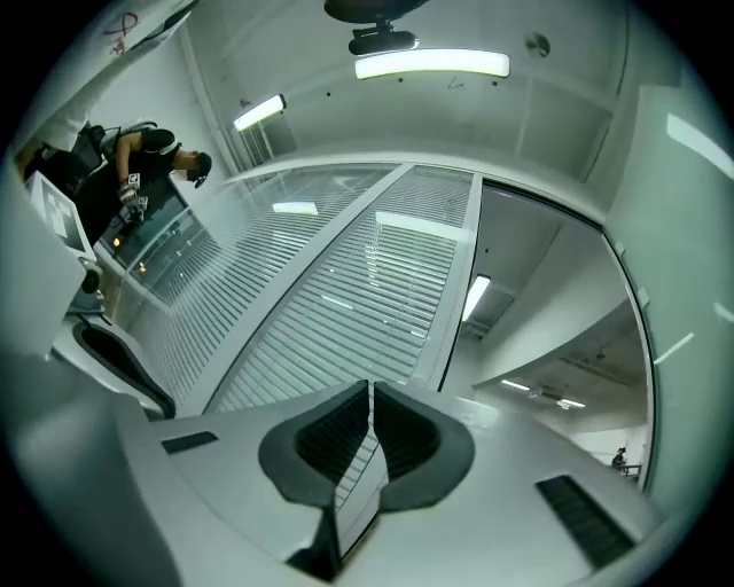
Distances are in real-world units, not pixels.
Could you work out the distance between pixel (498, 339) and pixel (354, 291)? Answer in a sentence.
The estimated distance from pixel (354, 291) to pixel (498, 339) is 375 cm.
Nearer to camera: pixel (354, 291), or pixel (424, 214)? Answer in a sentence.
Comparing pixel (354, 291) with pixel (424, 214), the nearer to the camera is pixel (354, 291).
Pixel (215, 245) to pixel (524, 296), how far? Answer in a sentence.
A straight line from pixel (215, 245) to pixel (524, 296) would be 394 cm long.
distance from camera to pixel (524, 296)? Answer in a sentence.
The estimated depth of pixel (524, 296) from the camera is 243 cm.
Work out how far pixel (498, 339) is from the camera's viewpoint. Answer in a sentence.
The depth at pixel (498, 339) is 297 cm.
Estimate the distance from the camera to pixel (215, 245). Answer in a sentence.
In camera coordinates, pixel (215, 245) has a depth of 76 cm.
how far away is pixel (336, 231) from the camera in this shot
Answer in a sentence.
Relative to the camera, pixel (336, 231) sits at a depth of 60 cm.
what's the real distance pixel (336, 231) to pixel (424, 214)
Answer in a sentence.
Pixel (336, 231) and pixel (424, 214) sit about 34 cm from each other.
